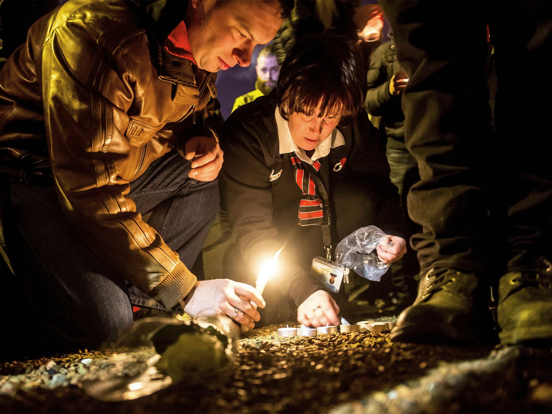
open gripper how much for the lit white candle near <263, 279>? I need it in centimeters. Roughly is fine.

2

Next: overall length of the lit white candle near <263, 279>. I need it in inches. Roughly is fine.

6

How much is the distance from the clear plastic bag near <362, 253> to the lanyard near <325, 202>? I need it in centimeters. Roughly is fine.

15

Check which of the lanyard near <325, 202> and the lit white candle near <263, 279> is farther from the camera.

lanyard

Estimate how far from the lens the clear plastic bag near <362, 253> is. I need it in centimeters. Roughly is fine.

110

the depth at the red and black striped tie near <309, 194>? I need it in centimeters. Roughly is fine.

105

